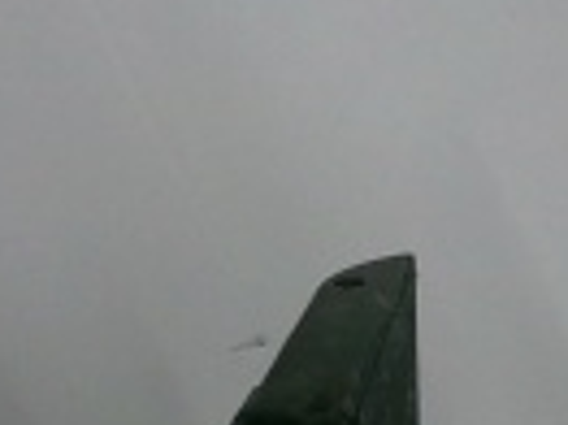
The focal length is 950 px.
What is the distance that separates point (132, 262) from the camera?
0.162 meters

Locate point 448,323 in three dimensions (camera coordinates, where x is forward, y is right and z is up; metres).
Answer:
(0.174, 0.030, -0.021)

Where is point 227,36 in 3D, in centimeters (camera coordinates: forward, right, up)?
(18.4, -0.9, 3.2)

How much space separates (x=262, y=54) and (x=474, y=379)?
7.3cm

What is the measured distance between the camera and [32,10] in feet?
0.572

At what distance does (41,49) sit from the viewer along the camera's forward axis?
0.172 meters

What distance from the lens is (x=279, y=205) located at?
0.174 m

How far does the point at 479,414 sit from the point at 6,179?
8.7 centimetres

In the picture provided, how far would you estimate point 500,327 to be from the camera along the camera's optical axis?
0.177 m

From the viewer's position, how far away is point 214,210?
6.68 inches

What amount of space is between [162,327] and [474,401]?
56 millimetres

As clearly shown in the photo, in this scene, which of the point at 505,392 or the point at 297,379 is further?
the point at 505,392

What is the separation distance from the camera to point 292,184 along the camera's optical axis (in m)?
0.176

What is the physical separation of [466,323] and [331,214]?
0.032 meters

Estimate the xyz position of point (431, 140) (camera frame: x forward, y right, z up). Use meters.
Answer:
(0.189, 0.029, 0.014)

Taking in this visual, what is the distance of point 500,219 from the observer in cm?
18.7

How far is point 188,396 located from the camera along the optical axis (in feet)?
0.512

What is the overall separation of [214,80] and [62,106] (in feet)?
0.086

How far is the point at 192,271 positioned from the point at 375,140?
0.045 meters
